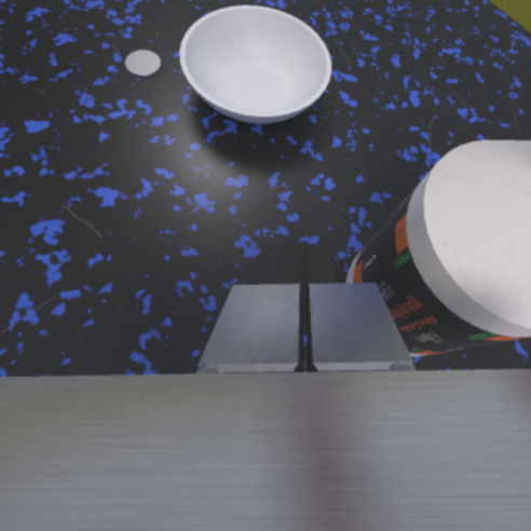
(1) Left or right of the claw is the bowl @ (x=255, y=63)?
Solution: left
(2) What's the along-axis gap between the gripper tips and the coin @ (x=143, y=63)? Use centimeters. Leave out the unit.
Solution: 12.9
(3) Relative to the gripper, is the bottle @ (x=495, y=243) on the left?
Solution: no
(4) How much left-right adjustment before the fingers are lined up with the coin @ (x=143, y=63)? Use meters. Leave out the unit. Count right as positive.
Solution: -0.110
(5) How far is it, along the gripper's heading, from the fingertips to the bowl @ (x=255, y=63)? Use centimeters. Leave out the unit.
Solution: 14.3
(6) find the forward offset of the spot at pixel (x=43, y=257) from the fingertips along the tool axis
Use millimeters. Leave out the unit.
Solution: 38
